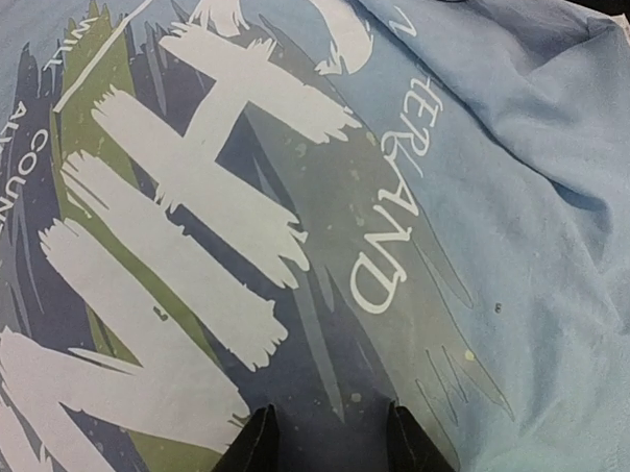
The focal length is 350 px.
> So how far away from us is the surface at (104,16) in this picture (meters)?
The depth is 0.147 m.
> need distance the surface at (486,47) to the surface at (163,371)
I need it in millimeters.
They're about 184 mm apart.
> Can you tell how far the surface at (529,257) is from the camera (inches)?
Estimated at 4.0 in.
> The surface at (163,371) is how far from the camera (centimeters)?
I'd estimate 9.7 cm.
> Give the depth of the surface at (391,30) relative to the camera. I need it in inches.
Estimated at 5.4 in.
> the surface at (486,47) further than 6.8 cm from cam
yes
